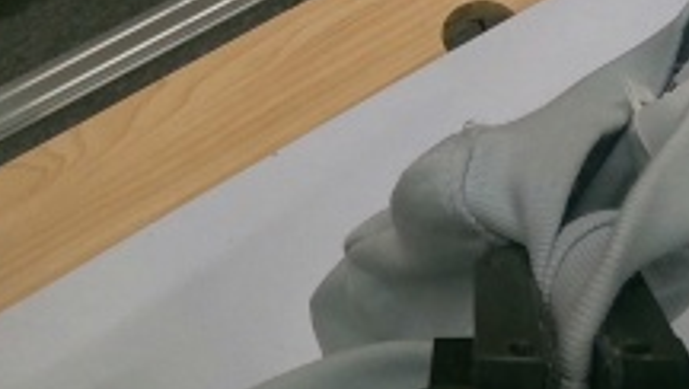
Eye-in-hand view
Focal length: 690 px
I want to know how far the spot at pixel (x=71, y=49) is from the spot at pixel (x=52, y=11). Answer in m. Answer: 0.090 meters
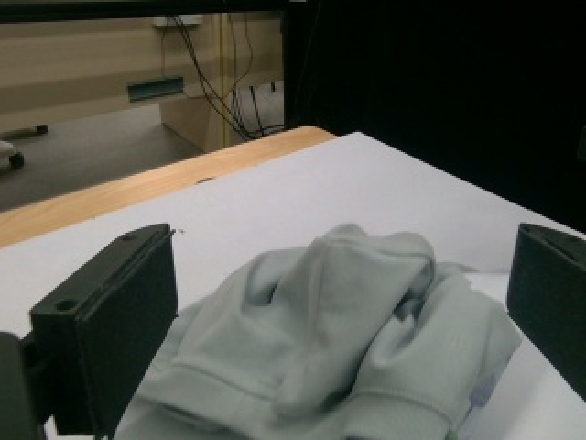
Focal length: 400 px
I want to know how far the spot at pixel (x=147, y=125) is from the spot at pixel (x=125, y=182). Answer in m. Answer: 1.684 meters
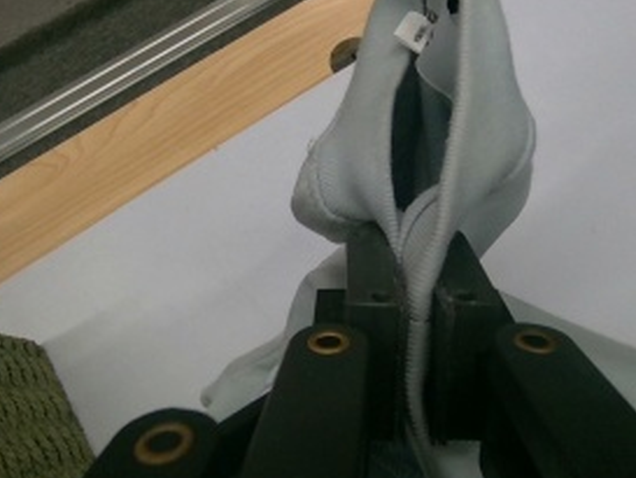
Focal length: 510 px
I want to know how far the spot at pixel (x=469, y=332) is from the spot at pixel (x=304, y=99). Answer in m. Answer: 0.352 meters
